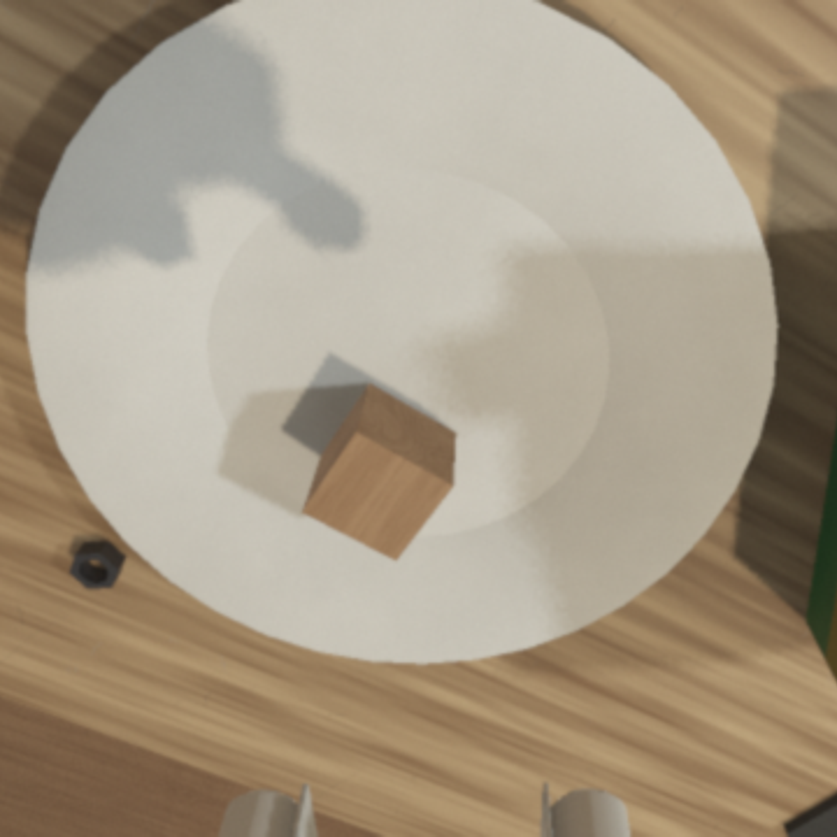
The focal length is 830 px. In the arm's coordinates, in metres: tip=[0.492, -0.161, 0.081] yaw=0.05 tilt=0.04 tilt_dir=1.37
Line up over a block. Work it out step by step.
Block: pixel (382, 473)
Going straight down, the gripper lands at: (453, 387)
Gap right in the picture ≈ -0.016 m
Gap up in the picture ≈ -0.009 m
Picture right, in the arm's axes = (cos(yaw), sin(yaw)) = (cos(0.05), sin(0.05)) = (0.999, 0.050)
Picture up, in the arm's axes = (-sin(yaw), cos(yaw)) = (-0.050, 0.999)
Move = gap right × picture right + gap up × picture up = -0.016 × (0.999, 0.050) + (-0.009) × (-0.050, 0.999) = (-0.016, -0.010) m
New position = tip + move = (0.492, -0.161) + (-0.016, -0.010) = (0.476, -0.171) m
Distance to move = √((-0.016)² + (-0.010)²) = 0.019 m
Lined up before moving (within 0.02 m)? 0.019 < 0.02, so yes
